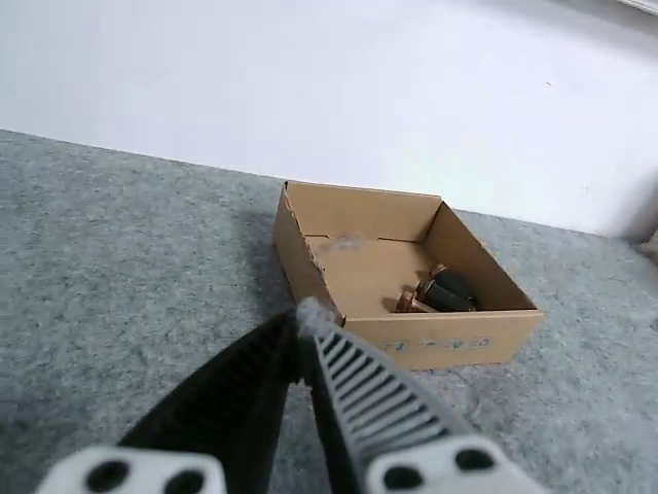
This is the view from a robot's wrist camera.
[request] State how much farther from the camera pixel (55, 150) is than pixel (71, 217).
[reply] ~6.8cm.
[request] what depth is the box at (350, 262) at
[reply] ~38.0cm.
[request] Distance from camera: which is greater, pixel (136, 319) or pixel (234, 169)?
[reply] Pixel (234, 169).
